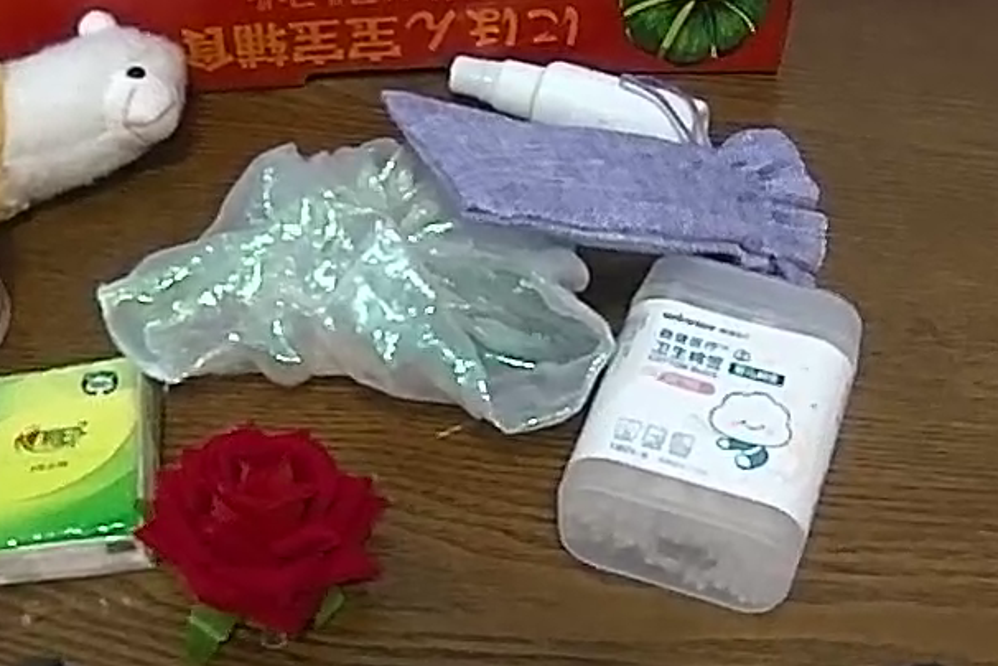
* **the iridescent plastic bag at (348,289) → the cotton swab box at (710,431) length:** 10.4 cm
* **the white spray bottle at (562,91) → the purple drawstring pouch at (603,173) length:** 11.1 cm
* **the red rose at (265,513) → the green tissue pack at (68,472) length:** 6.5 cm
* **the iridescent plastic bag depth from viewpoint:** 32.9 cm
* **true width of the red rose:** 5.5 cm
